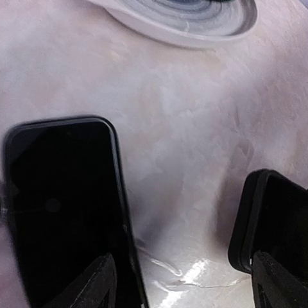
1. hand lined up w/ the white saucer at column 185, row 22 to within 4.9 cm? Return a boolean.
false
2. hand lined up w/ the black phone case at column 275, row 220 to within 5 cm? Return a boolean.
false
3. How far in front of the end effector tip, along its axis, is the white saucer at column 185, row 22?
Roughly 16.0 cm ahead of the tips.
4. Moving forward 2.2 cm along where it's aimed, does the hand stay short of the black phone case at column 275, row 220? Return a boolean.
true
